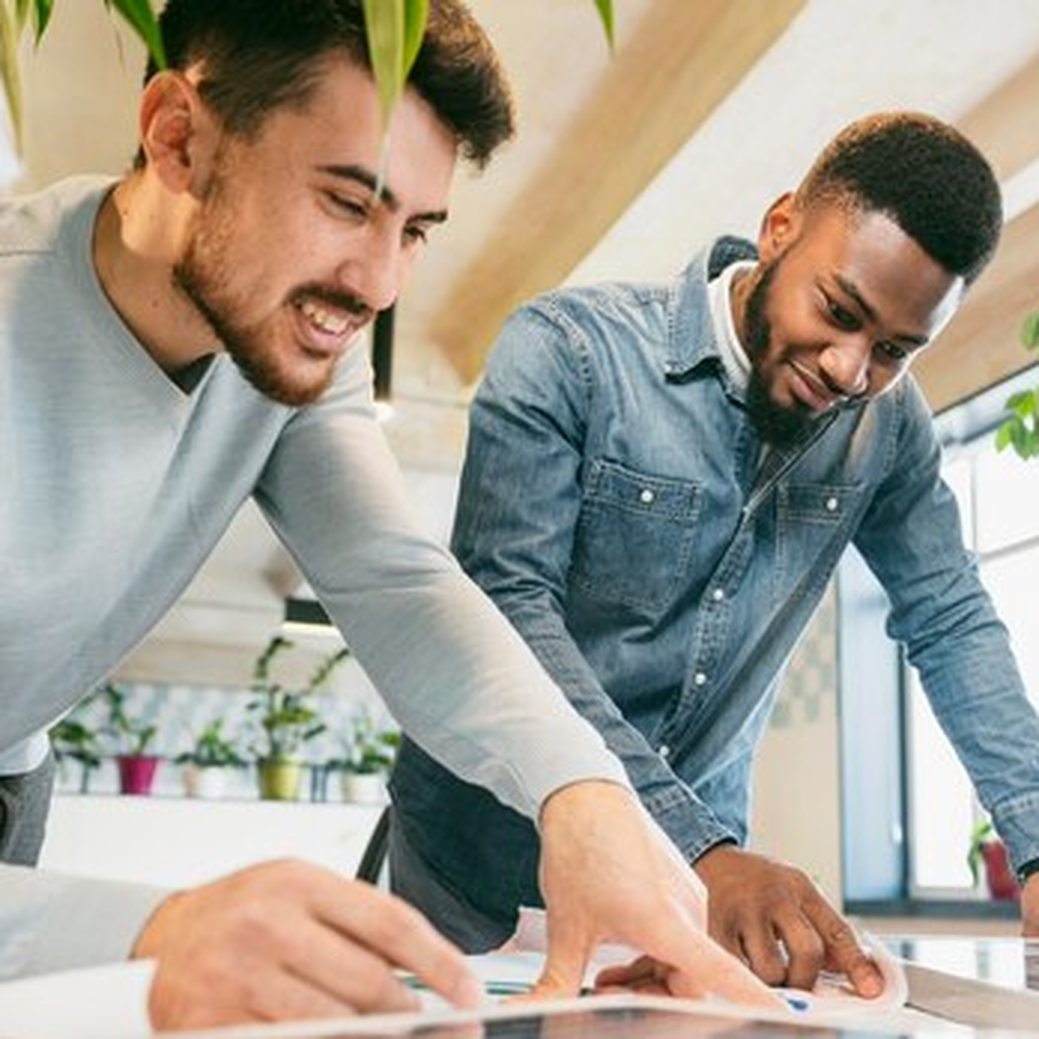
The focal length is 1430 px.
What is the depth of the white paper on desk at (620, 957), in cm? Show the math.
Edges: (495, 954), (909, 985)
Physical span ≈ 24.1 cm
Apparent span = √((909 − 495)² + (985 − 954)²) = 415 px
Depth = focal length × physical span ÷ apparent span = 1430 × 24.1 ÷ 415 = 83.0 cm
